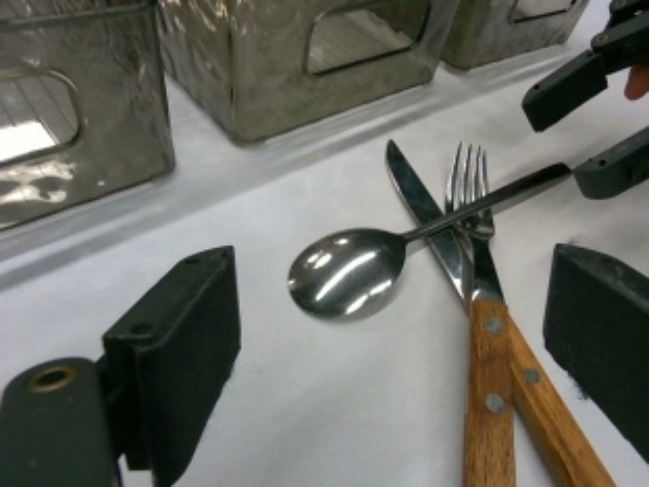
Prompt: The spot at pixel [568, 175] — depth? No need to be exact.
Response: About 25 centimetres

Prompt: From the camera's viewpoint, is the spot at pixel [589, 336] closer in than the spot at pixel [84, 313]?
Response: Yes

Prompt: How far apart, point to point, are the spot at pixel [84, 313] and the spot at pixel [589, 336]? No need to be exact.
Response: About 16 centimetres

